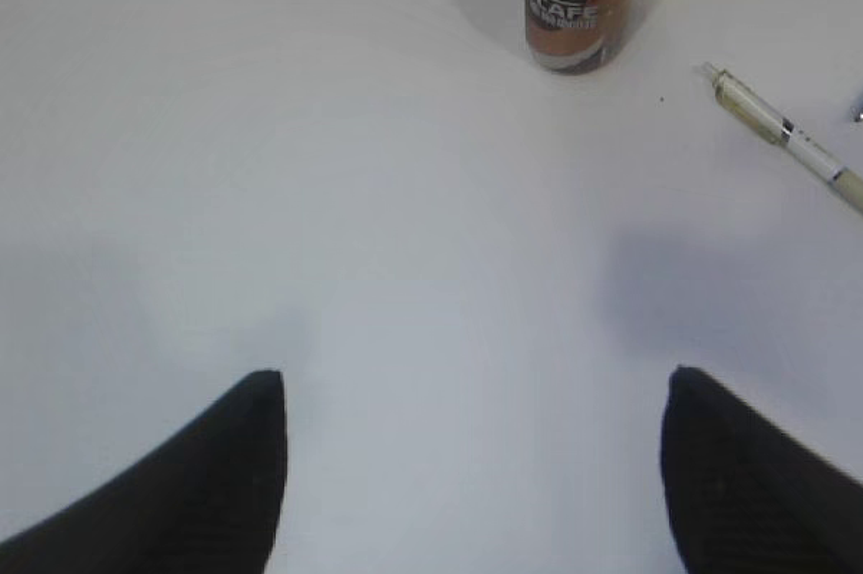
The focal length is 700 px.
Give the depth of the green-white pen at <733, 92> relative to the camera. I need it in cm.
40.1 centimeters or so.
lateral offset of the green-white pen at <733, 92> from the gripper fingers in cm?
14.9 centimeters right or so.
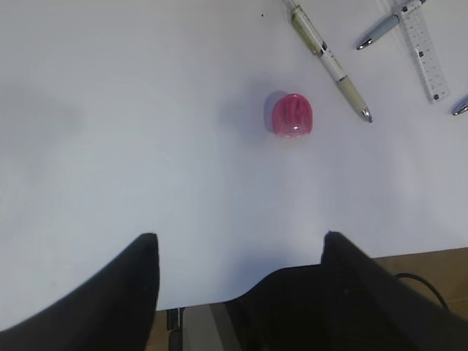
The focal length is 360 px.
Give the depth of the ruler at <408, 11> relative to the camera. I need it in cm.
38.0 centimeters or so.
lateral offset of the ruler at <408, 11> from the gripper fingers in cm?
17.8 centimeters right or so.
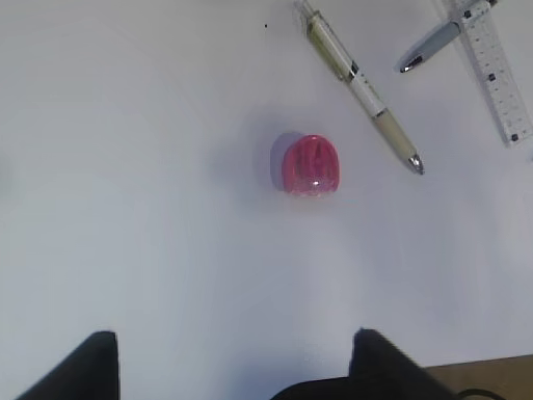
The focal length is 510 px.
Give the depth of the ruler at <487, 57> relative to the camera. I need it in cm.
38.9 centimeters or so.
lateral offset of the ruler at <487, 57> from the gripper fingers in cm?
19.3 centimeters right or so.
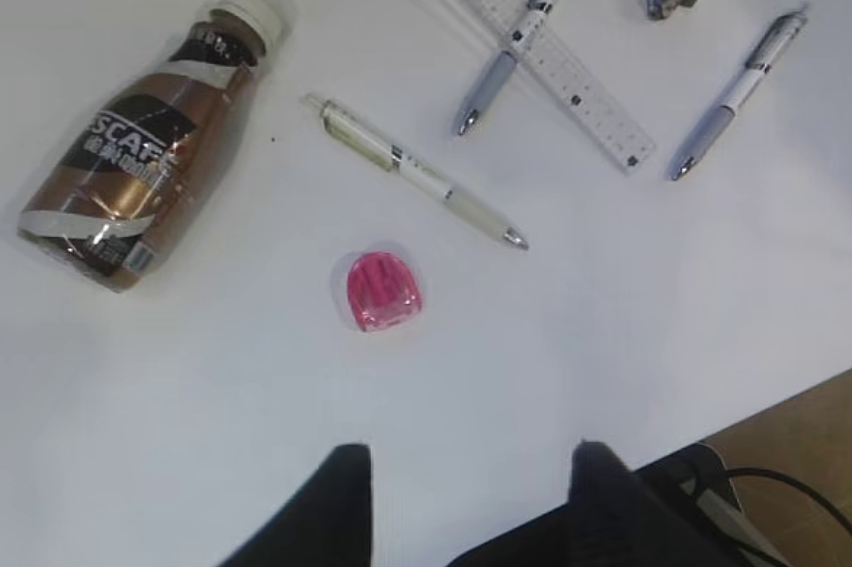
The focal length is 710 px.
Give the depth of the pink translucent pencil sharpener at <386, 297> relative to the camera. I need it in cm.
38.4 centimeters or so.
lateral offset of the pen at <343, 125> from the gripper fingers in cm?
6.8 centimeters left or so.
